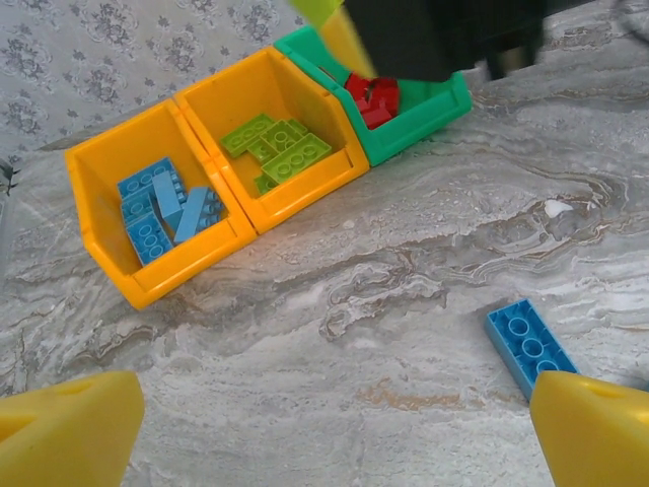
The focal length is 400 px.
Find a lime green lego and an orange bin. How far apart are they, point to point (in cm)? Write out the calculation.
Lime green lego: pixel (302, 154), depth ≈ 38.6 cm
Orange bin: pixel (265, 83), depth ≈ 44.1 cm
Offset across the image ≈ 10.2 cm
Depth offset = 44.1 − 38.6 = 5.5 cm
Straight-line distance = √(offset across the image² + depth offset²) = √(10.2² + 5.5²) = 11.6 cm
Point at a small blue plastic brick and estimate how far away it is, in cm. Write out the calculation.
Pixel: (528, 347)
Edge pixels: (504, 361), (551, 332)
Apparent span = √((551 − 504)² + (361 − 332)²) = 55 px
Actual span ≈ 3.6 cm
Distance from the camera = focal length × actual span ÷ apparent span = 400 × 3.6 ÷ 55 = 26.2 cm
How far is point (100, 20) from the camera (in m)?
0.487
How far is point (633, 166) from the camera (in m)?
0.346
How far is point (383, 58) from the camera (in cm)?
18.0
